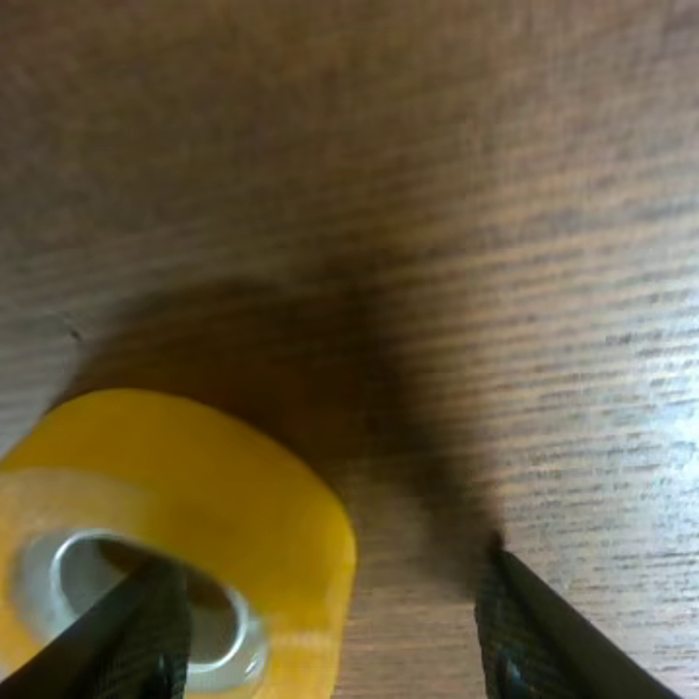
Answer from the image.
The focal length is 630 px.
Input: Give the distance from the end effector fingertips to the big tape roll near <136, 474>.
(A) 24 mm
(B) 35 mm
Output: (B)
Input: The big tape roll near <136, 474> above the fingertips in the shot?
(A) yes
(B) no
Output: (A)
